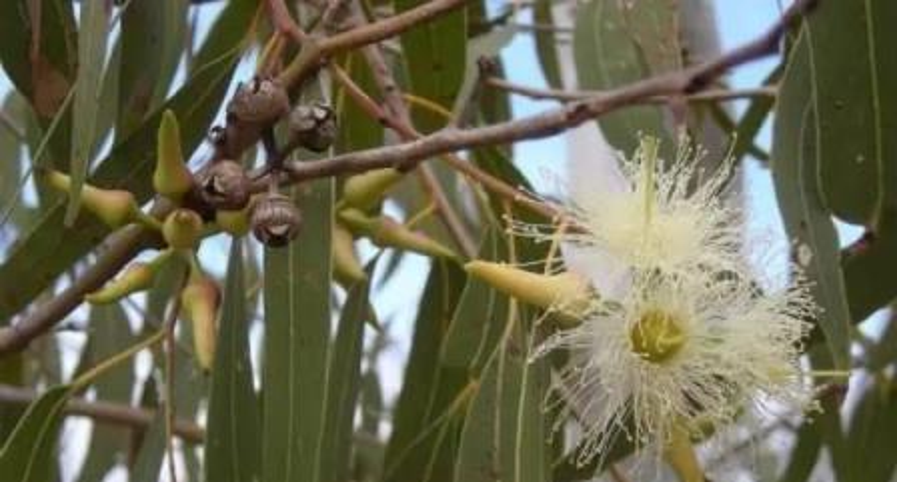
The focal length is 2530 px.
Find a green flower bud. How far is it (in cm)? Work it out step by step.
Pixel: (537, 287)
Opposite edges: (465, 267), (591, 303)
Span in the image = √((591 − 465)² + (303 − 267)²) = 131 px
Actual span ≈ 1.5 cm
Distance = focal length × actual span ÷ span in the image = 2530 × 1.5 ÷ 131 = 29.0 cm
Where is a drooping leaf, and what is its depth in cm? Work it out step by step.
Pixel: (807, 203)
Opposite edges: (799, 39), (839, 367)
Span in the image = √((839 − 799)² + (367 − 39)²) = 330 px
Actual span ≈ 4.2 cm
Distance = focal length × actual span ÷ span in the image = 2530 × 4.2 ÷ 330 = 32.2 cm
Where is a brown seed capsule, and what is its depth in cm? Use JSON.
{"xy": [259, 101], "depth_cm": 29.2}
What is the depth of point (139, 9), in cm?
34.2
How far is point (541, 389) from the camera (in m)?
0.320
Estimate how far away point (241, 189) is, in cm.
29.4
